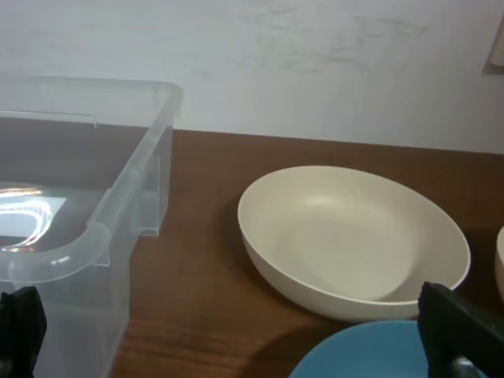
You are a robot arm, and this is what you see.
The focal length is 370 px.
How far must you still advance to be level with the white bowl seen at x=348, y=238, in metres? 0.254 metres
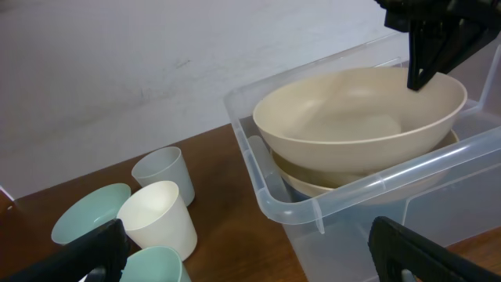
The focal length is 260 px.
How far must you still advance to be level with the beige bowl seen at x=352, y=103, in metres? 0.269 metres
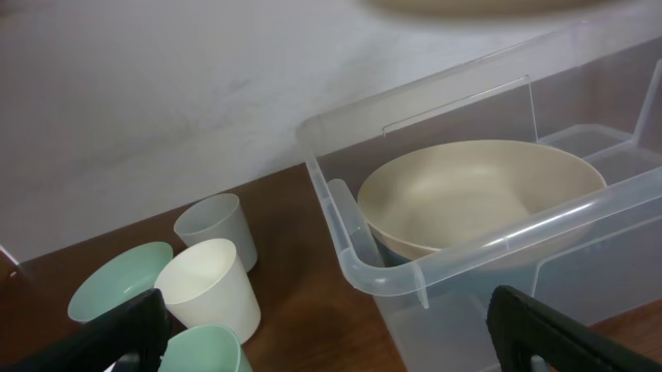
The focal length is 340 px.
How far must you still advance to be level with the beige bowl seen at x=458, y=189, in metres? 0.261 metres
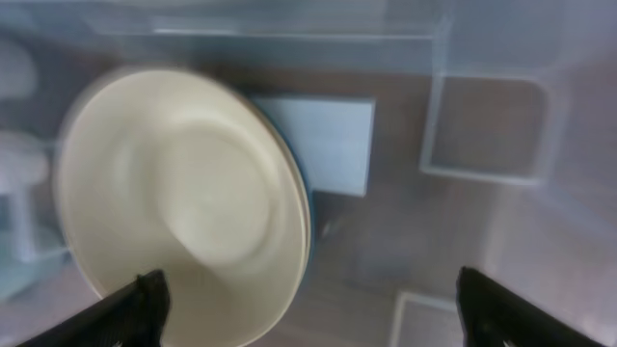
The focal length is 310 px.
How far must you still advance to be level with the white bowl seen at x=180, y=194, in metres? 0.170 metres
